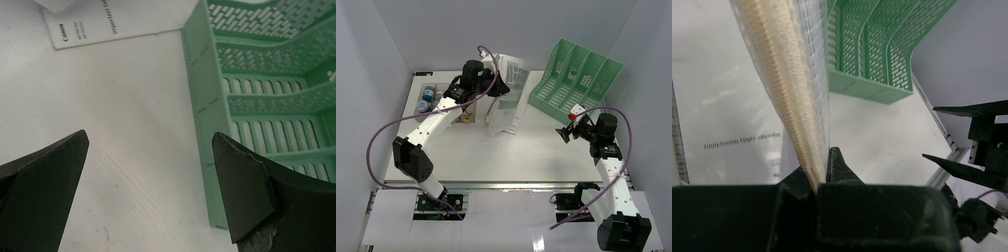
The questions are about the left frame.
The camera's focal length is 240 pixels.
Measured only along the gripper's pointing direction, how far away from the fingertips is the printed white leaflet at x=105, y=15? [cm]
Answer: 28.0
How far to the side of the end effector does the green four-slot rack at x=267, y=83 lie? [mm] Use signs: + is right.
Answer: 208
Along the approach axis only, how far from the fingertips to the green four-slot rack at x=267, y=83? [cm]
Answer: 23.9
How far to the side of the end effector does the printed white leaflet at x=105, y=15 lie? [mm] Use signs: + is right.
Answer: -84
